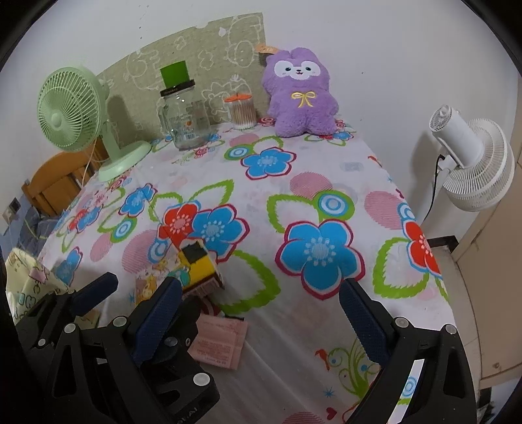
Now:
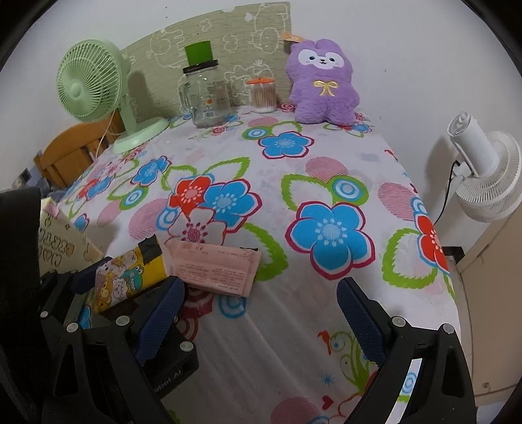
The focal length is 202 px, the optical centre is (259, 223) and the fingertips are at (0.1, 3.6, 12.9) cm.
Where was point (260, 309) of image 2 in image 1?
[257, 335]
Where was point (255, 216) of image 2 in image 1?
[244, 242]
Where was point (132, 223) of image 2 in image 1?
[124, 256]
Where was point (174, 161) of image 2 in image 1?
[159, 189]
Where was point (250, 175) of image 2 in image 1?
[235, 199]
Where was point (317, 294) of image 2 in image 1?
[310, 315]
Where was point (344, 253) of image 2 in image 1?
[334, 271]
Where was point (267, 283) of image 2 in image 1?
[261, 309]
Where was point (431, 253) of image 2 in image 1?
[421, 259]
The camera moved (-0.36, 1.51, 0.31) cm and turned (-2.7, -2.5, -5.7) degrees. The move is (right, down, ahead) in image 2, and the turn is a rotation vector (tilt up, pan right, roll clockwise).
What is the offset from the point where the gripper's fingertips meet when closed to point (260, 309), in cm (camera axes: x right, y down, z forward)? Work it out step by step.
Match in image 1: (257, 335)
Lens distortion: too large to triangulate
Estimated depth ≈ 13.4 cm
Right of the camera ≈ 0.1 cm
Down from the camera ≈ 6.1 cm
From the fingertips = (right, down, depth) - fingertips = (0.1, 6.1, 13.4) - (0.1, 3.6, 12.9) = (0.0, 2.5, 0.5) cm
Is that point where the fingertips would close? no
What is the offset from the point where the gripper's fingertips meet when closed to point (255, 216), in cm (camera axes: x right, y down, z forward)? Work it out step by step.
Match in image 1: (244, 242)
Lens distortion: small
Corrected for the turn = (244, 242) rotated by (2.7, 2.5, 5.7) degrees = (252, 231)
Parallax in y = 231 - 216 = 15 px
Pixels from centre = 231 - 223 = 8 px
Depth = (focal length × move down - pixels from centre × move ahead) / parallax = (202 × 1.51 - 8 × 0.31) / 15 = (305.02 - 2.48) / 15 = 302.54 / 15 = 20.2 cm
Right of the camera = (x - centre x) × depth / focal length = (255 - 259) × 20.2 / 202 = -0.4 cm
Down from the camera = (y - centre y) × depth / focal length = (216 - 223) × 20.2 / 202 = -0.7 cm
From the fingertips = (right, down, depth) - fingertips = (-0.4, -0.7, 20.2) - (0.1, 3.6, 12.9) = (-0.5, -4.3, 7.3) cm
Is that point where the fingertips would close? no
